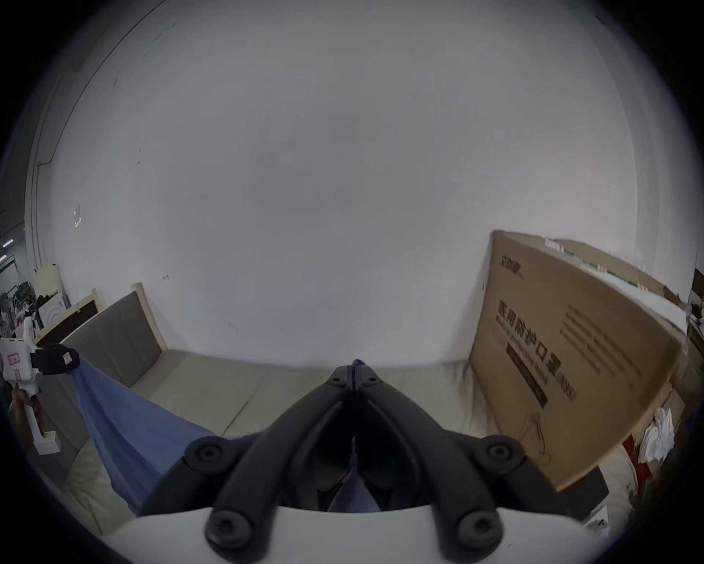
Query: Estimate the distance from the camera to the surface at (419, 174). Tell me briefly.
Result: It's about 50.3 cm away.
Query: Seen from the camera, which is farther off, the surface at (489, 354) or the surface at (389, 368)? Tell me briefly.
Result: The surface at (389, 368), I'd say.
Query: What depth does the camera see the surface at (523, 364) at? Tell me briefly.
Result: The camera is 38.1 cm from the surface at (523, 364).
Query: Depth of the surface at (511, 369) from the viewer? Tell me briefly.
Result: Somewhere near 42.8 cm.
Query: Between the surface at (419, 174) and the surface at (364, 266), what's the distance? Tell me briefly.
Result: 31.0 cm or so.
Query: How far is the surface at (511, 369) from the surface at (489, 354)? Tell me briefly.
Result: About 13.3 cm apart.
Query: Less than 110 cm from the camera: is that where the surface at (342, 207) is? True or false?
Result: True.
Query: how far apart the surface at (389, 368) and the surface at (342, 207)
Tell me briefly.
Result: ~57.8 cm
